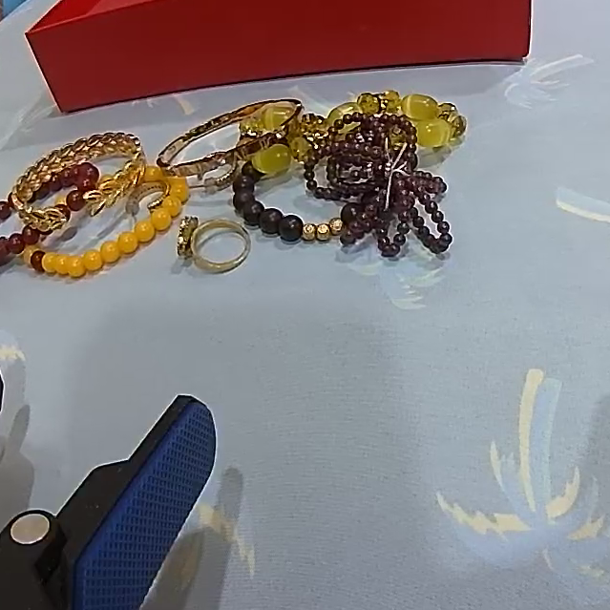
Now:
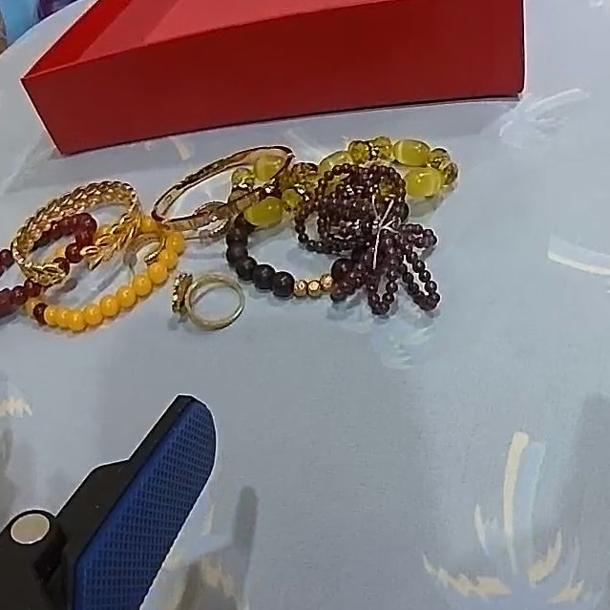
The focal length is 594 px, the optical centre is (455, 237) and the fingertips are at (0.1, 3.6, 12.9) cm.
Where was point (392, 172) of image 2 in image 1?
[403, 121]
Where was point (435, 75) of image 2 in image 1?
[442, 37]
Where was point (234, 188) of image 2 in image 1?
[241, 136]
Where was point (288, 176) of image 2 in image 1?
[297, 125]
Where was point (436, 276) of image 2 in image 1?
[448, 218]
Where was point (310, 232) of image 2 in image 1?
[319, 179]
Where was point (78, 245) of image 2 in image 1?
[80, 192]
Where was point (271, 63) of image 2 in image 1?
[281, 19]
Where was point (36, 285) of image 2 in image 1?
[35, 232]
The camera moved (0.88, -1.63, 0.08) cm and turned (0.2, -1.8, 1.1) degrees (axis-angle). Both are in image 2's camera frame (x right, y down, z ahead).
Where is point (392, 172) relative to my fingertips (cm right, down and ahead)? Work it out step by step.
Match in image 1: (403, 121)
Lens distortion: small
With the camera's turn undone = (403, 121) rotated by (-0.2, 1.8, -1.1) degrees = (420, 124)
Disparity in y = 124 - 172 = -48 px
Pixels from centre = 124 - 237 = -113 px
Depth = (focal length × move down - pixels from centre × move ahead) / disparity = (594 × (-1.63) - (-113) × 0.08) / (-48) = (-968.22 - (-9.04)) / (-48) = -959.18 / (-48) = 20.0 cm
Right of the camera = (x - centre x) × depth / focal length = (392 - 455) × 20.0 / 594 = -2.1 cm
Down from the camera = (y - centre y) × depth / focal length = (172 - 237) × 20.0 / 594 = -2.2 cm
From the fingertips = (right, down, depth) - fingertips = (-2.1, -2.2, 20.0) - (0.1, 3.6, 12.9) = (-2.2, -5.8, 7.1) cm
Between the fingers? no
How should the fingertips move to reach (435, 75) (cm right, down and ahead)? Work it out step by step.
Match in image 1: (442, 37)
Lens distortion: too large to triangulate
Estimated depth ≈ 24.0 cm
Right of the camera ≈ -0.8 cm
Down from the camera ≈ -6.7 cm
From the fingertips = (right, down, depth) - fingertips = (-0.8, -6.7, 24.0) - (0.1, 3.6, 12.9) = (-0.9, -10.3, 11.1) cm
Between the fingers? no
